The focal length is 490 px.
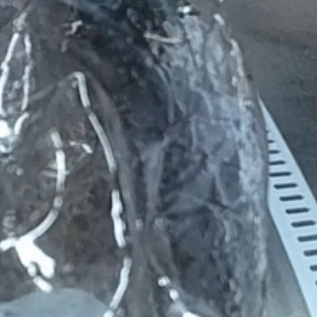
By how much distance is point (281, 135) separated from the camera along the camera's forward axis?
37.4cm

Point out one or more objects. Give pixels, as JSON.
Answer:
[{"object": "bottle", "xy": [75, 241]}]

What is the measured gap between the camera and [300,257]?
296 millimetres

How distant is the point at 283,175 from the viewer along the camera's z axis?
0.343 metres

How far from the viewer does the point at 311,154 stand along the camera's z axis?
363mm

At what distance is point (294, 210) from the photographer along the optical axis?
0.322m

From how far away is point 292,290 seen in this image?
278mm

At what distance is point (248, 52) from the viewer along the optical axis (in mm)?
455
